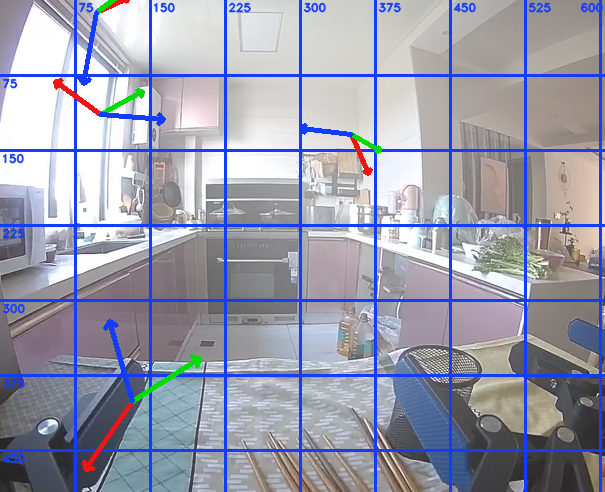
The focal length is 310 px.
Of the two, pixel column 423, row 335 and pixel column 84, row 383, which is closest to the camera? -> pixel column 84, row 383
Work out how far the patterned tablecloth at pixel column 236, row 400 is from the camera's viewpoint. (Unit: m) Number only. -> 0.35
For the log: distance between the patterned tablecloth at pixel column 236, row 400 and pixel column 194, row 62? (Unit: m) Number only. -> 2.76
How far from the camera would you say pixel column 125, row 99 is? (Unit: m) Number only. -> 2.00
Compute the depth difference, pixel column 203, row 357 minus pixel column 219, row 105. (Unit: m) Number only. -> -0.70
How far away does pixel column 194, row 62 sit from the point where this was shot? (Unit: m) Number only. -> 2.25
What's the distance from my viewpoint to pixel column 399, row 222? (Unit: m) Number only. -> 2.06
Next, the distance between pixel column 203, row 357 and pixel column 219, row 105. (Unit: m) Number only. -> 2.17
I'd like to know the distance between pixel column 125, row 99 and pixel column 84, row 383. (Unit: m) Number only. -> 2.44
